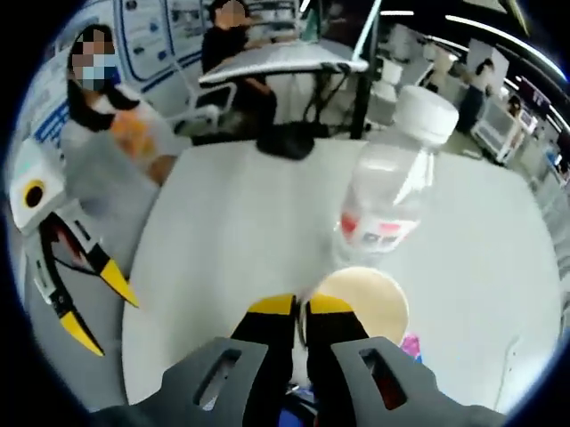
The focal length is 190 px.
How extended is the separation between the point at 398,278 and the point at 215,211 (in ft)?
0.776

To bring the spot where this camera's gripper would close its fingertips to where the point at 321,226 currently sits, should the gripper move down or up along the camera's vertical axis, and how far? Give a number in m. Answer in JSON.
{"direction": "up", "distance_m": 0.035}

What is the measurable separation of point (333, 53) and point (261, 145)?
19.8 centimetres

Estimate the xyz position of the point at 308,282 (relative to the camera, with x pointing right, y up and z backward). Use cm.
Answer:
(1.5, -7.4, -18.0)

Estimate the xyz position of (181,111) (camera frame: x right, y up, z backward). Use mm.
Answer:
(-895, 779, -1173)

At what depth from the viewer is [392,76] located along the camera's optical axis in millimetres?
1095

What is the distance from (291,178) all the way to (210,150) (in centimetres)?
17.1

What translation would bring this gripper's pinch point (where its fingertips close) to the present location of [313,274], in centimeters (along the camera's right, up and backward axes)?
(1.0, -1.2, -5.7)

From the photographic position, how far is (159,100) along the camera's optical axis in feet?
3.562

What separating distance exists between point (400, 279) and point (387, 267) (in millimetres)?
21

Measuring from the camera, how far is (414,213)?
0.313 feet

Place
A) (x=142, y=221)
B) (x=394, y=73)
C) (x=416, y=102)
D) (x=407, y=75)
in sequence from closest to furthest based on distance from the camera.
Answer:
(x=416, y=102)
(x=142, y=221)
(x=407, y=75)
(x=394, y=73)

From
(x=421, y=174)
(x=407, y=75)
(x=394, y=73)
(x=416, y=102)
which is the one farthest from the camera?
(x=394, y=73)

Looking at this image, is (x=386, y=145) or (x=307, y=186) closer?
(x=386, y=145)

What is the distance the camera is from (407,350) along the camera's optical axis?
116 millimetres

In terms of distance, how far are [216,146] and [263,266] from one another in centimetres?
24.7

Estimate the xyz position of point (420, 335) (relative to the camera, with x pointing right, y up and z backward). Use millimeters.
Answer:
(137, -136, -133)

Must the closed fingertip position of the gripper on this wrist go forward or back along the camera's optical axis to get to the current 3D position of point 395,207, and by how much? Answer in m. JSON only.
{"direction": "back", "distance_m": 0.036}

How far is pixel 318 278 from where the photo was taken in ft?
0.597

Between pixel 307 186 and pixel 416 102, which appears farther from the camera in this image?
pixel 307 186

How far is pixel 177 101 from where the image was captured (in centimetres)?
117.2

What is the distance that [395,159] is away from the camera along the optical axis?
0.083 metres

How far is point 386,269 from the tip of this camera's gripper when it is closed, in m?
0.107

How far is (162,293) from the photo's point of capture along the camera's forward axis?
0.543 feet

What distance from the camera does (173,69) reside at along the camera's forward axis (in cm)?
114.4

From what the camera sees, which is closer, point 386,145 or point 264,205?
point 386,145

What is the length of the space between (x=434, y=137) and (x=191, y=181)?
0.306 metres
